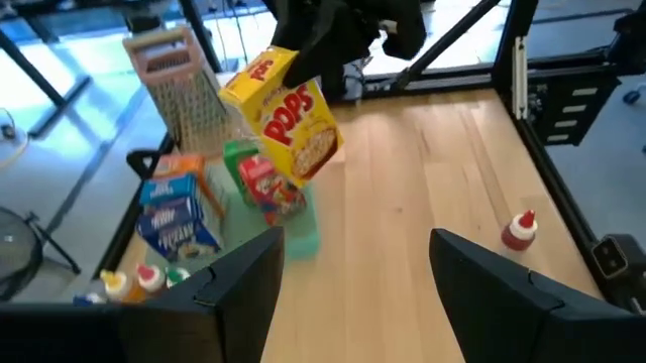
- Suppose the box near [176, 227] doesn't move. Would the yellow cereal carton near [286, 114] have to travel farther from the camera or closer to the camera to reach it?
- farther
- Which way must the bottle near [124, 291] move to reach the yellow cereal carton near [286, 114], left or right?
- right
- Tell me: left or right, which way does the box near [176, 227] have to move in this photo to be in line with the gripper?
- right
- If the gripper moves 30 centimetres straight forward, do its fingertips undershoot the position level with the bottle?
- no
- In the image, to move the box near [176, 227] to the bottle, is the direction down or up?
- down
